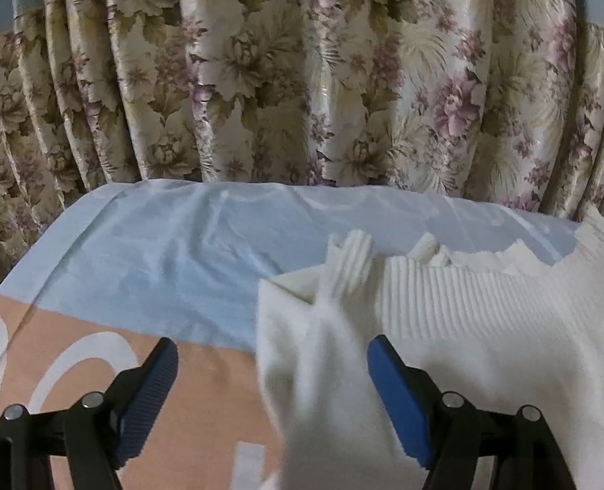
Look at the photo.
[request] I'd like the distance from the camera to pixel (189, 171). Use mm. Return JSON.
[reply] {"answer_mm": 629}
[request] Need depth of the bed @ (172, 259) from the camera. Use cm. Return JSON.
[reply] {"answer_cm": 26.2}
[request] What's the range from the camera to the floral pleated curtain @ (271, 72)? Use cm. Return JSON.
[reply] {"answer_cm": 51.1}
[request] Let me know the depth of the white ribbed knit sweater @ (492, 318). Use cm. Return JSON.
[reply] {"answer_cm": 21.1}
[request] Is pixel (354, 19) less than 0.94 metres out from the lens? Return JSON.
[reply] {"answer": true}
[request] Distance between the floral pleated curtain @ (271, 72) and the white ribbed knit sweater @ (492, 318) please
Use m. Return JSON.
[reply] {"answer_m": 0.535}
